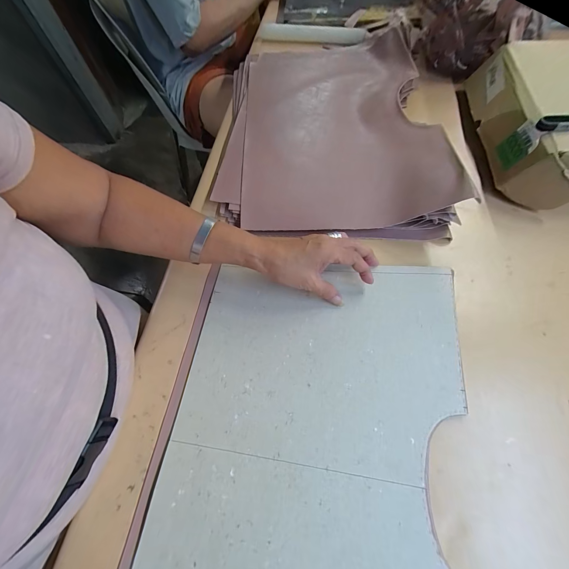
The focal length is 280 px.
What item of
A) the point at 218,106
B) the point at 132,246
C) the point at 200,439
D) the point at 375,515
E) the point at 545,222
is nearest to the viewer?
the point at 375,515

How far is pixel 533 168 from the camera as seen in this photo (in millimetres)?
339

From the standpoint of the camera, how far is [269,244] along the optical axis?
0.304 m

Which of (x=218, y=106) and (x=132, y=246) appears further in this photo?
(x=218, y=106)

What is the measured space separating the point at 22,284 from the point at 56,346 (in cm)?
4.3

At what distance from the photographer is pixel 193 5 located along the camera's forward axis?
0.652 meters

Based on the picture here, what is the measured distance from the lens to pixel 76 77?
1335 mm

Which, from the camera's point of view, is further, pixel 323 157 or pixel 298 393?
pixel 323 157

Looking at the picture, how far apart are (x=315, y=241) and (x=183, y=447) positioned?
9.61 inches

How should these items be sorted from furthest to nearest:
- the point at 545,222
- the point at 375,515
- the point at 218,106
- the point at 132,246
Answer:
the point at 218,106
the point at 545,222
the point at 132,246
the point at 375,515

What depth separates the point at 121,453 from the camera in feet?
0.883

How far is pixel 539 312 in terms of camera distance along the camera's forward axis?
30.7cm

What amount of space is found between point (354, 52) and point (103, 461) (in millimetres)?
775

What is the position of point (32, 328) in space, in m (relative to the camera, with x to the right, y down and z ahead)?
(-0.154, 0.027, 0.168)

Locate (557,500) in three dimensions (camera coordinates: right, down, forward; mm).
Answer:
(232, 184, 235)

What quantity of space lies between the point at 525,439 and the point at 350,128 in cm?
44.6

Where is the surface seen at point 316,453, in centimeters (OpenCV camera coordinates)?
(3.0, 15.8, 25.9)

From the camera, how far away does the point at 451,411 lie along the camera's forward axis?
10.48 inches

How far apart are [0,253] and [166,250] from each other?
145mm

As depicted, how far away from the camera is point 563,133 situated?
1.081 feet

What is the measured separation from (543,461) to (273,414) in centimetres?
24.7

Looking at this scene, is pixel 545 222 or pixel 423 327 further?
pixel 545 222

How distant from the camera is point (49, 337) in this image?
17.6 cm
